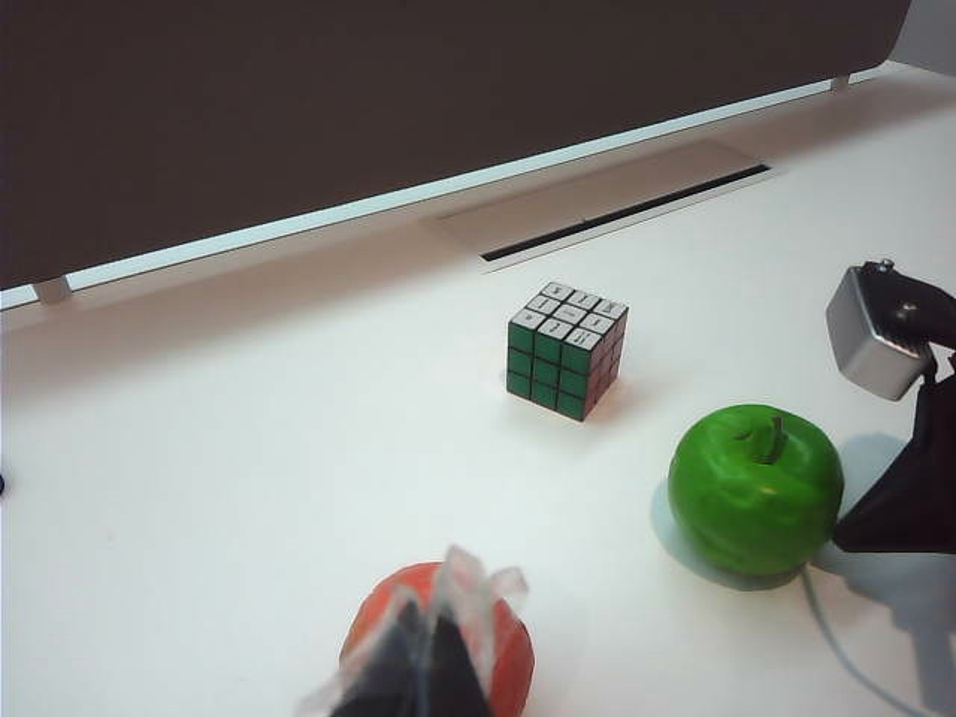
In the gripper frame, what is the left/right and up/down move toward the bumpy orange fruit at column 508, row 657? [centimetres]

To center the bumpy orange fruit at column 508, row 657 on the tool axis, the gripper moves 1.5 centimetres to the right and 13.5 centimetres down.

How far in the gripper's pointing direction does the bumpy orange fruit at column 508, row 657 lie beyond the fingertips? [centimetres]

The axial distance from the jaws to the bumpy orange fruit at column 508, row 657 is 10.0 centimetres.

